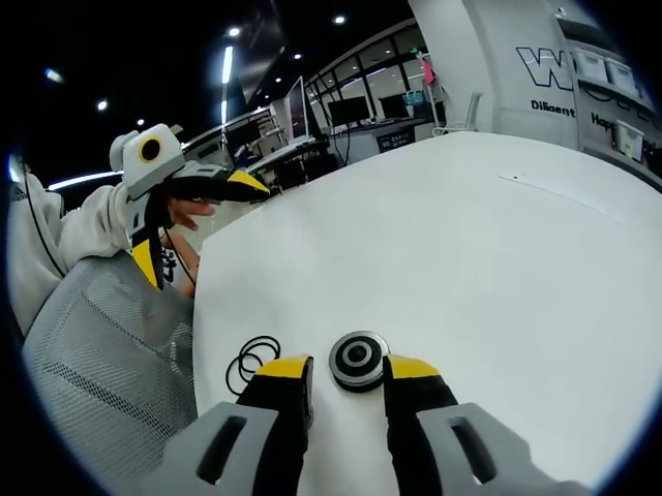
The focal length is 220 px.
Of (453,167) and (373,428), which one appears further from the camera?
(453,167)

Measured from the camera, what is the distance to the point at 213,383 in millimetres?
154

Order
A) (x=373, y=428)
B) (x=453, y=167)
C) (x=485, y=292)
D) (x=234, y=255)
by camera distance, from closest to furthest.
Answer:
1. (x=373, y=428)
2. (x=485, y=292)
3. (x=234, y=255)
4. (x=453, y=167)

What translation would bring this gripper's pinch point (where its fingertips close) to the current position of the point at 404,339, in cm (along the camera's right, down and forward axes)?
(4.4, 0.3, 2.6)

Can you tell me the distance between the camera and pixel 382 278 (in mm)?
214

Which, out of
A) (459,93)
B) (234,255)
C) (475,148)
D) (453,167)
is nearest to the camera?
(234,255)

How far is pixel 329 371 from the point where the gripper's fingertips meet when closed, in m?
0.04

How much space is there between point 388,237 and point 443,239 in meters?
0.07

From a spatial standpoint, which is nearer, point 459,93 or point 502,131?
point 502,131

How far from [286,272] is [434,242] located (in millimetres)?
185

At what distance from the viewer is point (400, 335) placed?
0.16 meters

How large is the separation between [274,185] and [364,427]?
161.52 inches

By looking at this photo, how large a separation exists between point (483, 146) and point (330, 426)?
0.79 m

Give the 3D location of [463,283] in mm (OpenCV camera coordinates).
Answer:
(111, 27, 174)

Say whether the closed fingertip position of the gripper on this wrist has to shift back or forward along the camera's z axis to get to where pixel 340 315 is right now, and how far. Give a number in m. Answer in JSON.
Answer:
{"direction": "forward", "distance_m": 0.065}

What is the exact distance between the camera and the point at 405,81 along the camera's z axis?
105.19 inches

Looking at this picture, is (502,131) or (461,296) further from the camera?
(502,131)

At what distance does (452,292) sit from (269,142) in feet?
16.38

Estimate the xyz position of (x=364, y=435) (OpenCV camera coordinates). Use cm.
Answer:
(1.5, 11.2, 10.0)

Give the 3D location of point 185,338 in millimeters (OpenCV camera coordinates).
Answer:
(-212, 116, 228)

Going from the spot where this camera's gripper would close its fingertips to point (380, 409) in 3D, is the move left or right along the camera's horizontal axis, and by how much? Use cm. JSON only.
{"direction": "right", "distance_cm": 2.1}

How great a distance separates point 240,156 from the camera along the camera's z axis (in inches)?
135.25

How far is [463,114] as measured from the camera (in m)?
1.67

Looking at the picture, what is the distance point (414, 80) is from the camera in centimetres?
254.8

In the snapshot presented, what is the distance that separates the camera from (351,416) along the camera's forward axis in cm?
11.3

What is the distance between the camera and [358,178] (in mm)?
518

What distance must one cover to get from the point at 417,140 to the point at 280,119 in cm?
381.2
